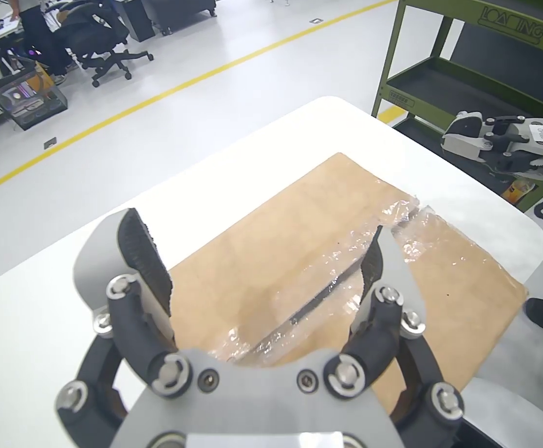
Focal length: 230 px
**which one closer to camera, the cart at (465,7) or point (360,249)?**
point (360,249)

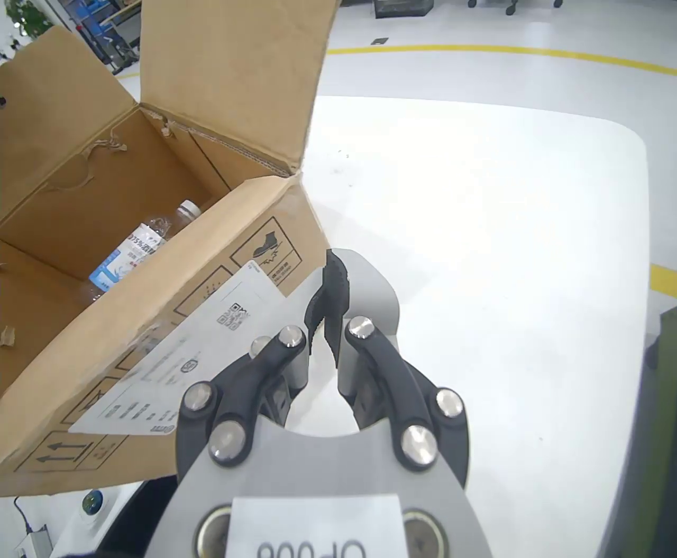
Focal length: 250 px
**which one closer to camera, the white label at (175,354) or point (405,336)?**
white label at (175,354)

